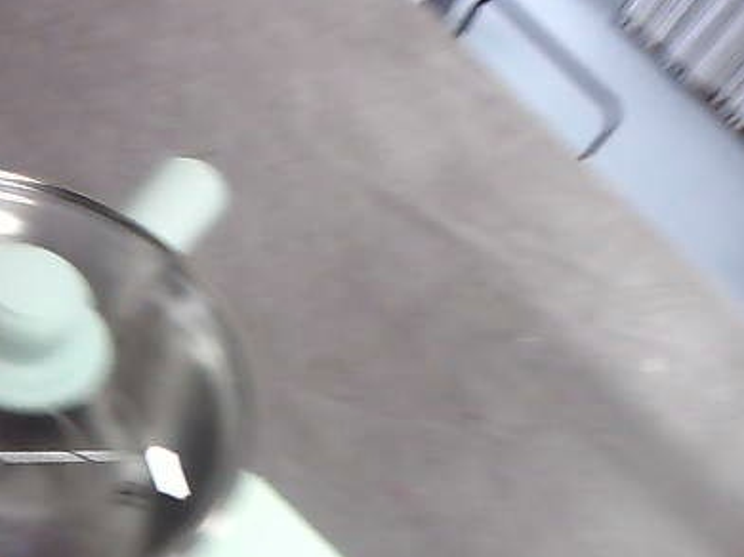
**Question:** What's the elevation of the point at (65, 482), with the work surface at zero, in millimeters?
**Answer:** 107 mm

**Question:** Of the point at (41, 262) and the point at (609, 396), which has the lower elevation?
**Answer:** the point at (609, 396)

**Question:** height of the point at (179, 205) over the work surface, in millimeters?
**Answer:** 120 mm

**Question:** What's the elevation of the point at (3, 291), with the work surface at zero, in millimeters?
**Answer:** 180 mm

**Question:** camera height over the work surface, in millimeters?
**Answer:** 391 mm

